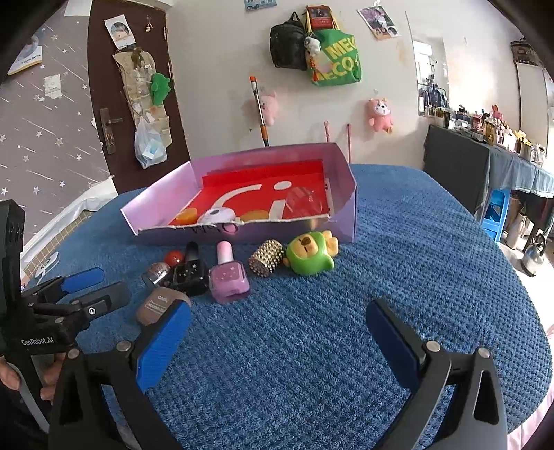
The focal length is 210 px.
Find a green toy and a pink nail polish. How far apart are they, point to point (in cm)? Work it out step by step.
Green toy: pixel (310, 253), depth ≈ 18.2 cm
Pink nail polish: pixel (229, 285), depth ≈ 17.9 cm
Difference in the image plane ≈ 7.5 cm
Depth difference = 18.2 − 17.9 = 0.3 cm
Total distance = √(difference in the image plane² + depth difference²) = √(7.5² + 0.3²) = 7.5 cm
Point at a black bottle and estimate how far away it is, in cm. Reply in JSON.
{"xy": [189, 277], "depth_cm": 19.2}
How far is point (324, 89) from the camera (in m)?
1.10
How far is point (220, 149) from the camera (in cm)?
145.9
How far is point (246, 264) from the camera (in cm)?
22.2
